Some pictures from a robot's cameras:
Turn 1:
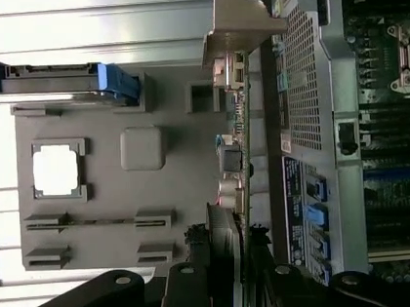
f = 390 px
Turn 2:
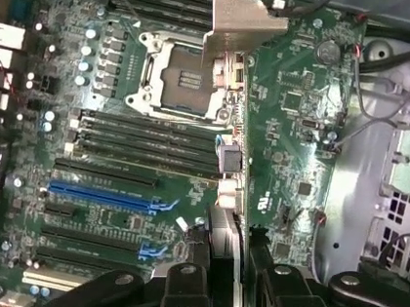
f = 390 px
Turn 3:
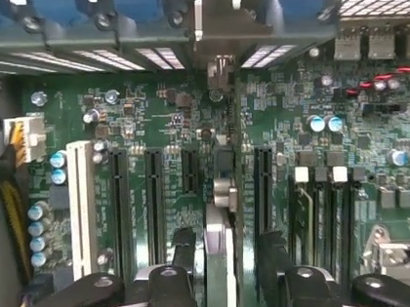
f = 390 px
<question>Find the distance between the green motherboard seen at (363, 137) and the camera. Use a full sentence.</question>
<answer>The green motherboard seen at (363, 137) appears at a camera distance of 22 centimetres.</answer>
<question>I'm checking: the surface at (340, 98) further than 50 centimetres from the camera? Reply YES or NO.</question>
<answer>NO</answer>
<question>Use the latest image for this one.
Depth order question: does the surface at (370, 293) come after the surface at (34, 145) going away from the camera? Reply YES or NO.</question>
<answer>NO</answer>
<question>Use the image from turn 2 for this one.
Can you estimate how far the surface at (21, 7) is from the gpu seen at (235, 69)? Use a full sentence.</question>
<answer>Between the gpu seen at (235, 69) and the surface at (21, 7), the distance is 26 centimetres.</answer>
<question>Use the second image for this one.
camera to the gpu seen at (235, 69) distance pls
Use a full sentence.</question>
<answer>The gpu seen at (235, 69) lies at roughly 14 centimetres from the camera.</answer>
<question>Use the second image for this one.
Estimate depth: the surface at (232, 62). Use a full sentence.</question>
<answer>The distance between the lens and the surface at (232, 62) is 14 centimetres.</answer>
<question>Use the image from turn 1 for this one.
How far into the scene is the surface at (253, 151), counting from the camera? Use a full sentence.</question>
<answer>Seen from the camera, the surface at (253, 151) lies at a depth of 40 centimetres.</answer>
